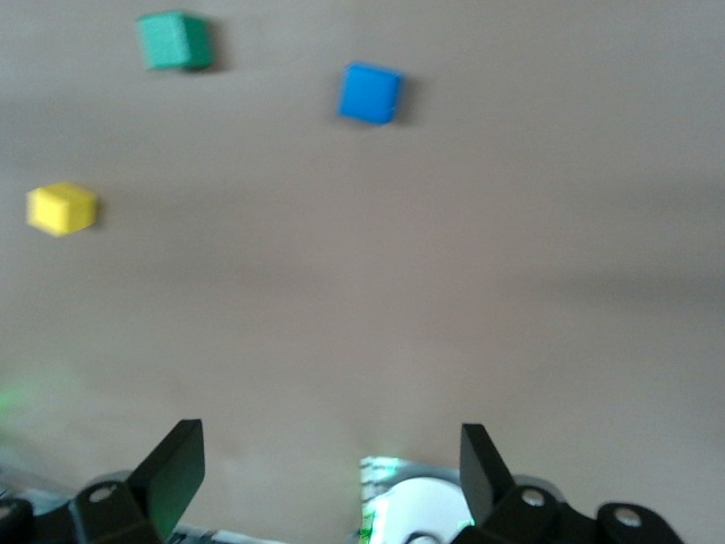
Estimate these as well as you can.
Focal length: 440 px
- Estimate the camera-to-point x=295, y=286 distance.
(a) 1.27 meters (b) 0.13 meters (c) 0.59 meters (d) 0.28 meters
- (c)
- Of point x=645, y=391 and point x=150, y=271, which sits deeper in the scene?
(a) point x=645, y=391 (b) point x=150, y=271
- (b)
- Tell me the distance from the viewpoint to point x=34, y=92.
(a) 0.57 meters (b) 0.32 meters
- (a)
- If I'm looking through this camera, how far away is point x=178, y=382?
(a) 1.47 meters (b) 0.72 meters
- (b)
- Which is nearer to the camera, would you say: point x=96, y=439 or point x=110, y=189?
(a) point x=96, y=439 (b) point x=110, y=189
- (b)
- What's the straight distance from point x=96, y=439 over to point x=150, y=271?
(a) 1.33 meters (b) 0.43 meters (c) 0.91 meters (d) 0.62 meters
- (b)
